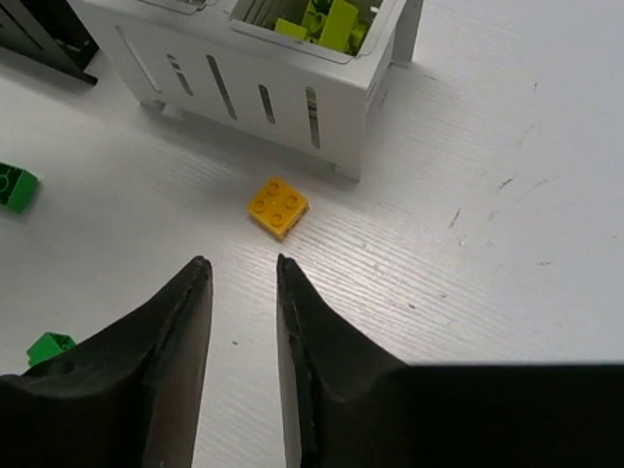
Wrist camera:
Q: If this photo were printed as a transparency, would the white container located at 200,48 appear on the right or left when viewed face-up?
A: Left
Q: For the white container located at 200,48 to come late in a sideways sweep across the picture, which side should the sweep start on, left or right?
A: Right
